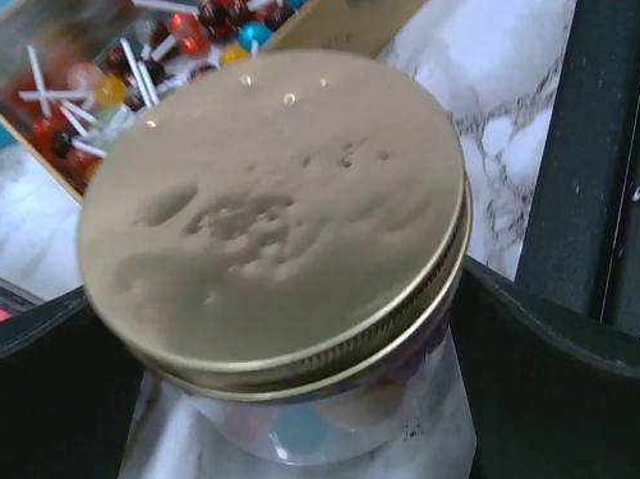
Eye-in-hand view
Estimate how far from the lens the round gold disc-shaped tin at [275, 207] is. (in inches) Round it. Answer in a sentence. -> From the lens, the round gold disc-shaped tin at [275, 207] is about 4 in away.
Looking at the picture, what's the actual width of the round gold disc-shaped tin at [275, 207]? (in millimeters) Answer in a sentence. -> The true width of the round gold disc-shaped tin at [275, 207] is 75 mm.
